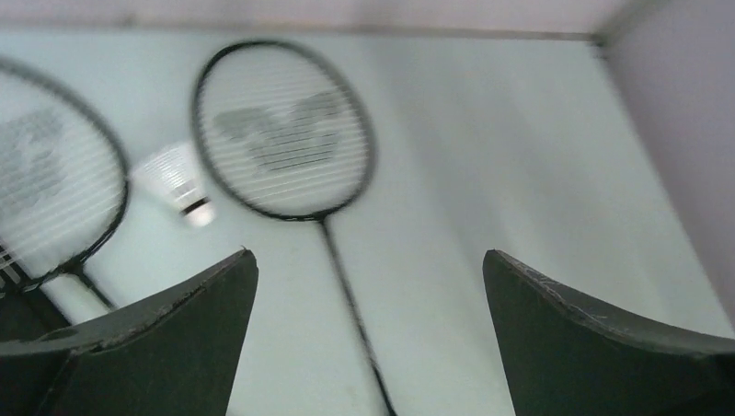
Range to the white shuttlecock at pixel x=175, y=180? 40.6 cm
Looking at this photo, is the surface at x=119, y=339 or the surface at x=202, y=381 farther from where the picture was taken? The surface at x=202, y=381
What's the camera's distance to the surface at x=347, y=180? 46.7 cm
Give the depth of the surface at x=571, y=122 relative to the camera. 63.8 cm
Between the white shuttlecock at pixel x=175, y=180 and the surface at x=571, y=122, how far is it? 58.9 cm
